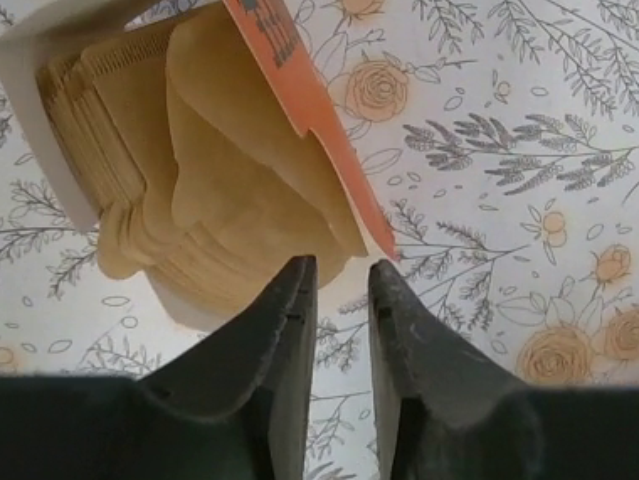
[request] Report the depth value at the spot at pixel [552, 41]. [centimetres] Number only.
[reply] 27.6
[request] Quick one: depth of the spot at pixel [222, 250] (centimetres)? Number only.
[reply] 20.8
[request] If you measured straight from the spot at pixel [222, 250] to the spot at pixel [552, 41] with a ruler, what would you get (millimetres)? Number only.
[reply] 173
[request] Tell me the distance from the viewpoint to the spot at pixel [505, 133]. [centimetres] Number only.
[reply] 28.6
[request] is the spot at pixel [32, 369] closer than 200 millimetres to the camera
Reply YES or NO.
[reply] NO
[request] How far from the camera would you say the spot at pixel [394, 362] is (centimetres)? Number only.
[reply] 8.7
